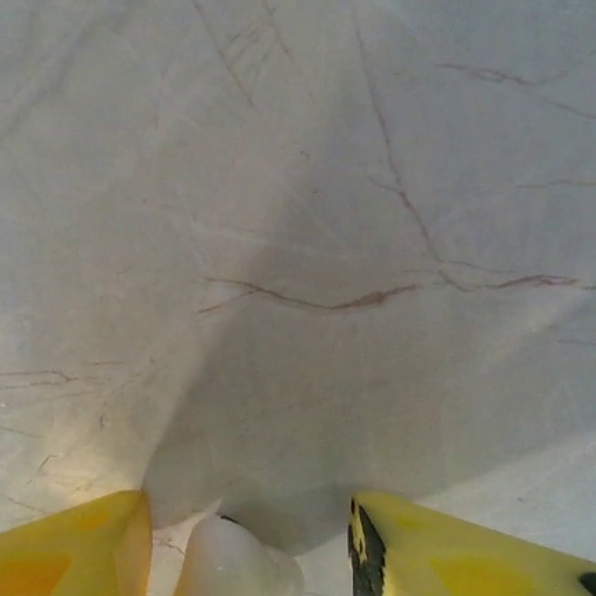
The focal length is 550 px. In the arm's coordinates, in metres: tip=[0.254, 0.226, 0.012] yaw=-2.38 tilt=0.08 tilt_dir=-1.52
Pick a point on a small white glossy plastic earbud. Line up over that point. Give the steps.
Small white glossy plastic earbud: at (235, 582)
Going straight down, the gripper lands at: (250, 520)
Error right in the picture ≈ -0.002 m
Error up in the picture ≈ -0.002 m
Picture right, in the arm's axes = (cos(yaw), sin(yaw)) = (cos(-2.38), sin(-2.38)) = (-0.724, -0.690)
Picture up, in the arm's axes = (-sin(yaw), cos(yaw)) = (0.690, -0.724)
Move = error right · picture right + error up · picture up = -0.002 · (-0.724, -0.690) + (-0.002) · (0.690, -0.724) = (0.000, 0.003) m
Target = tip + move = (0.254, 0.226) + (0.000, 0.003) = (0.254, 0.229) m
Distance to move = √(0.000² + 0.003²) = 0.003 m
Lined up already (within 0.02 m)? 0.003 < 0.02, so yes
